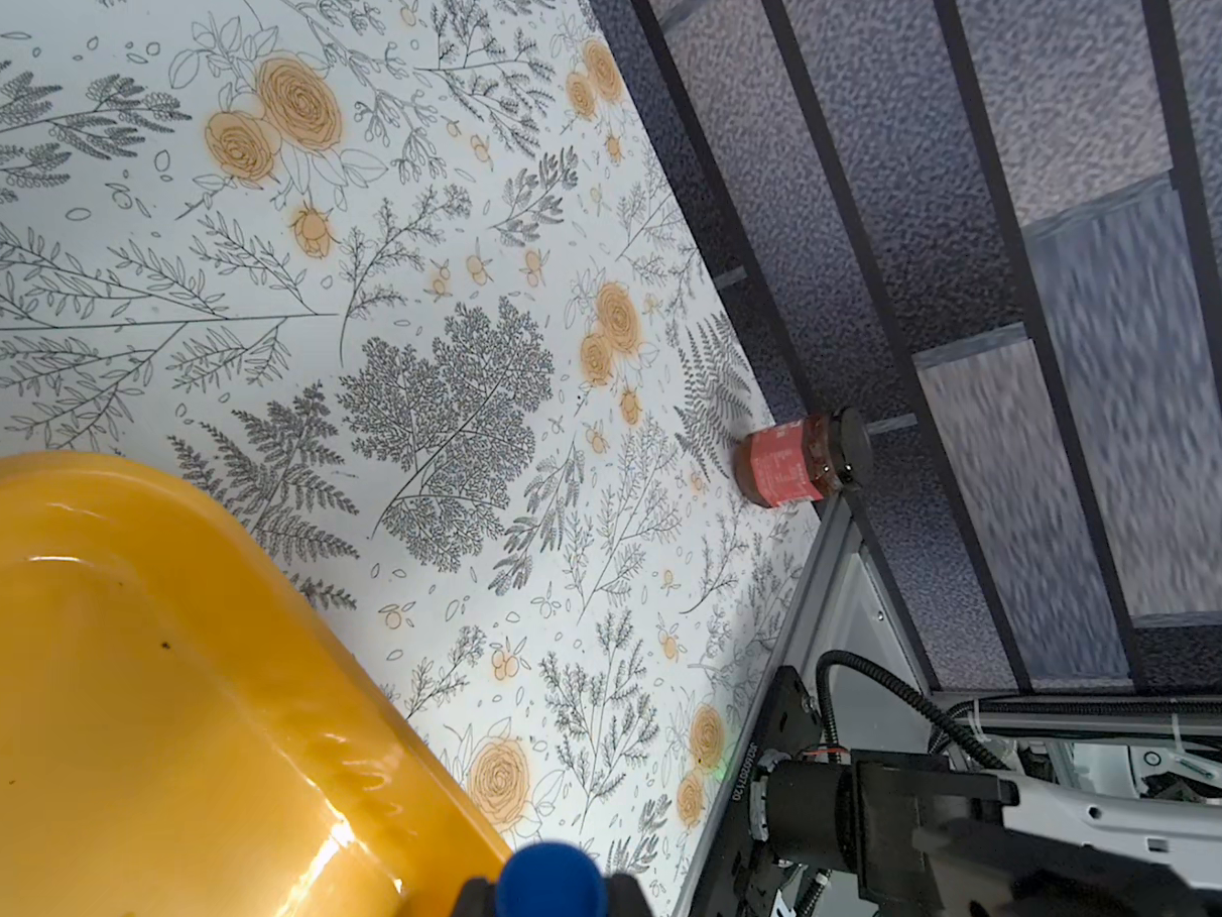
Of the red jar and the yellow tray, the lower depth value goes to the yellow tray.
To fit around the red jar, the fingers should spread 5.5 centimeters.
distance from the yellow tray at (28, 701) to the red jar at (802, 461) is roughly 44.2 centimeters
